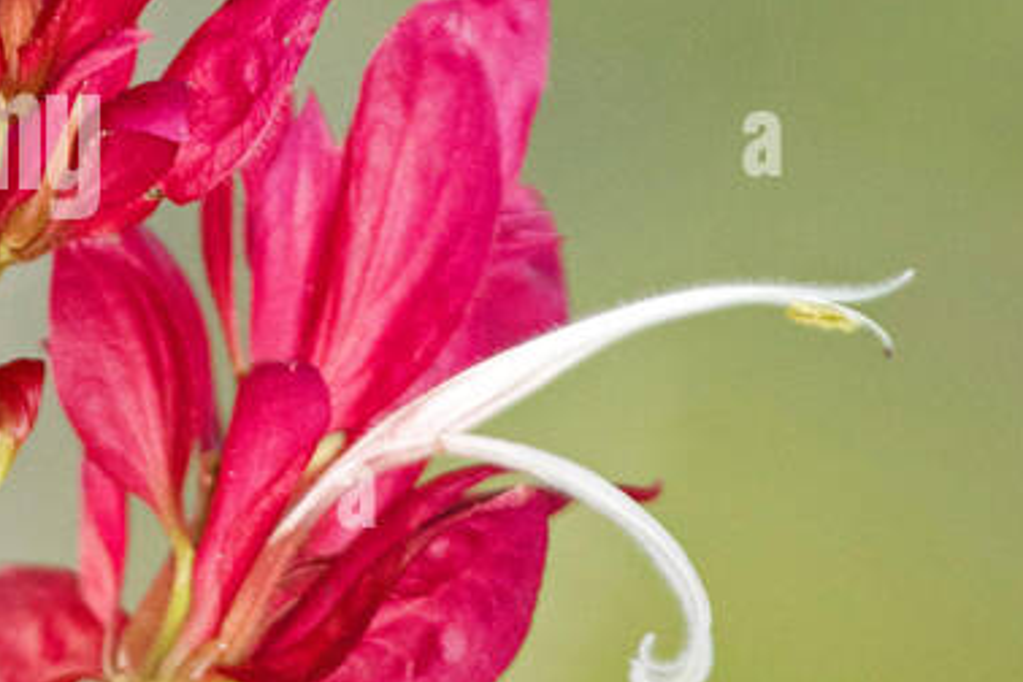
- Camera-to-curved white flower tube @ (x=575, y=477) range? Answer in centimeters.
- approx. 34.4 cm
